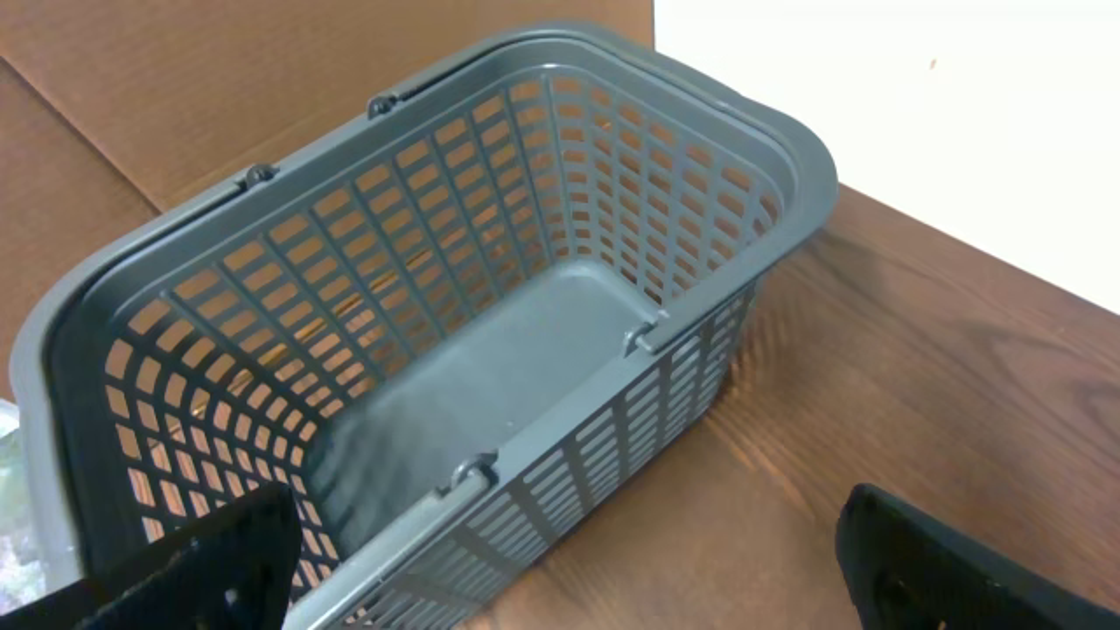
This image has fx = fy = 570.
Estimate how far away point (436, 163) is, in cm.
45.1
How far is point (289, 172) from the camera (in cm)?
37.8
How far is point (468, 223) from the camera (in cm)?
50.8
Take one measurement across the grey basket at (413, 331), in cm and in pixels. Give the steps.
Real size ≈ 42.0 cm
Edges: (48, 564), (814, 138)
Size in pixels = √((814 - 48)² + (564 - 138)²) = 876 px
